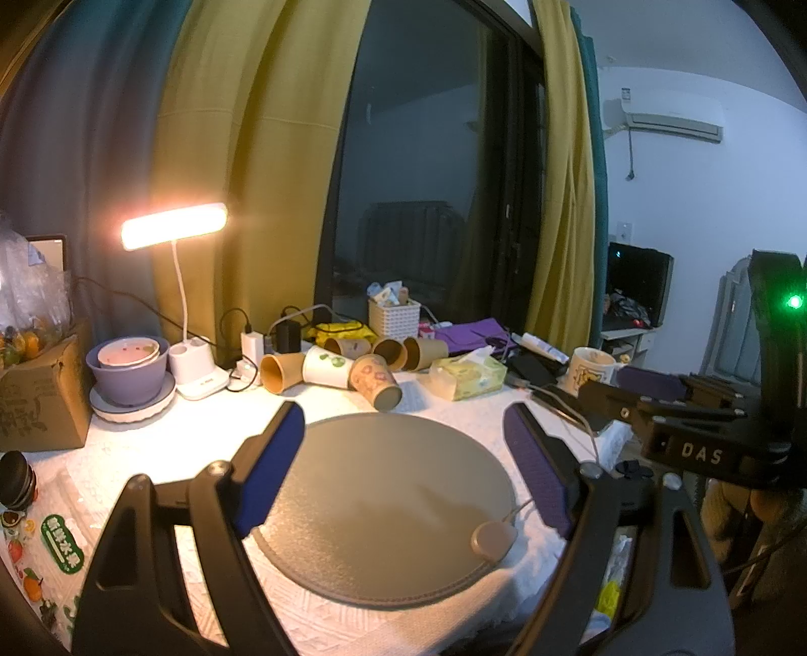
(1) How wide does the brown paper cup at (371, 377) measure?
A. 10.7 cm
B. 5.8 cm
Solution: B
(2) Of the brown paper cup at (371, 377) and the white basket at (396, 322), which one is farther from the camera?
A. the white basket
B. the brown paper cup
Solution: A
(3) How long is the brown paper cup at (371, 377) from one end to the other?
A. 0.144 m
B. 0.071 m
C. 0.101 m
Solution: C
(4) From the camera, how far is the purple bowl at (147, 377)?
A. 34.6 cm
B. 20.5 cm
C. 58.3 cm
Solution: A
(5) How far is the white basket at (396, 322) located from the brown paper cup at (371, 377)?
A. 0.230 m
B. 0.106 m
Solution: A
